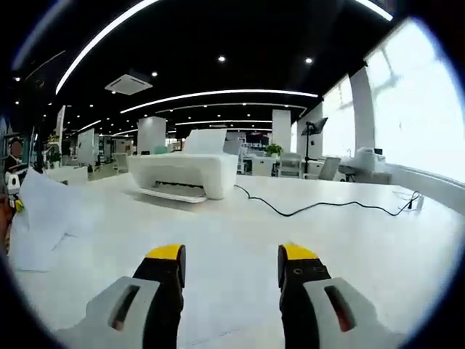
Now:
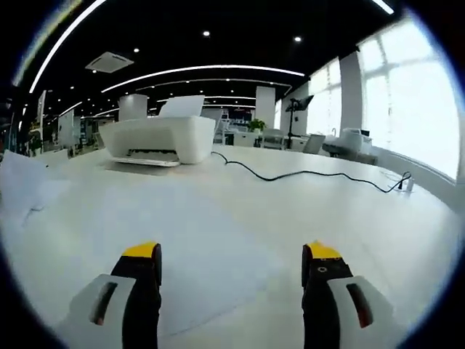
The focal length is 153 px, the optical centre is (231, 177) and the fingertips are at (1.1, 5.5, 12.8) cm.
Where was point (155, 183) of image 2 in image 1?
[187, 219]
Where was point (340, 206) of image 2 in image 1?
[349, 237]
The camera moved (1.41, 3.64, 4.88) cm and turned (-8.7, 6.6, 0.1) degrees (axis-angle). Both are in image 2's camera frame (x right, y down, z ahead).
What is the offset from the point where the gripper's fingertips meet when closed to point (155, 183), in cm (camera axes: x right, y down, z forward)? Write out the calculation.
Same point in image 1: (187, 219)
Lens distortion: too large to triangulate
Depth: about 30.5 cm
Right of the camera: about -16.5 cm
Down from the camera: about 1.4 cm
From the fingertips = (right, down, depth) - fingertips = (-16.5, 1.4, 30.5) - (1.1, 5.5, 12.8) = (-17.6, -4.1, 17.7) cm
Between the fingers? no
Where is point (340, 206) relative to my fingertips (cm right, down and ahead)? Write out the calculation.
Same point in image 1: (349, 237)
Lens distortion: too large to triangulate
Depth: about 23.7 cm
Right of the camera: about 20.9 cm
Down from the camera: about 5.7 cm
From the fingertips = (right, down, depth) - fingertips = (20.9, 5.7, 23.7) - (1.1, 5.5, 12.8) = (19.8, 0.2, 10.9) cm
Between the fingers? no
